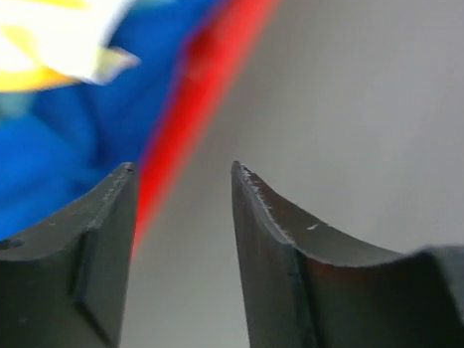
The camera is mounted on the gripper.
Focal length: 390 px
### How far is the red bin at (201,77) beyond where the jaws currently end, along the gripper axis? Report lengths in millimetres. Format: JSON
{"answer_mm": 116}

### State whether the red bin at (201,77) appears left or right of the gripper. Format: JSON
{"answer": "right"}

